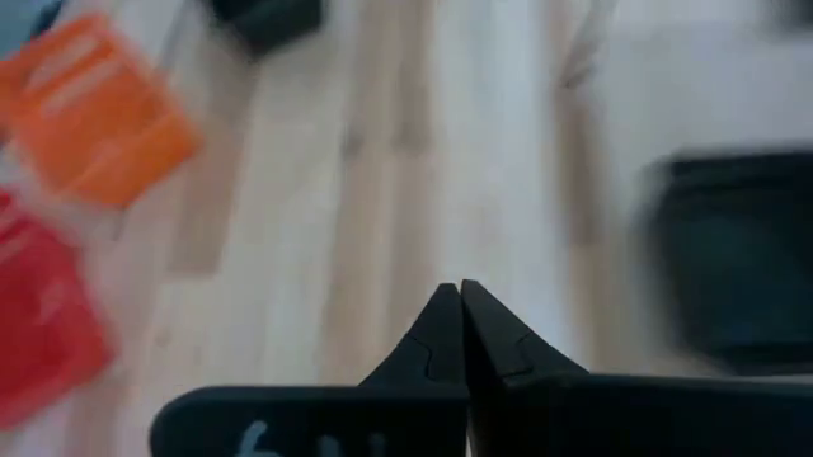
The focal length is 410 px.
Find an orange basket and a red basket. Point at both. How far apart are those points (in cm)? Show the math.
Orange basket: at (97, 126), depth ≈ 38.8 cm
Red basket: at (55, 347), depth ≈ 30.8 cm
Gap across the image ≈ 19.1 cm
Depth gap = 38.8 − 30.8 = 8.0 cm
Straight-line distance = √(gap across the image² + depth gap²) = √(19.1² + 8.0²) = 20.7 cm
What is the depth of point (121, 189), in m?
0.337
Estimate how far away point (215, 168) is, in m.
0.362
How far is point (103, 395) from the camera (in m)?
0.299
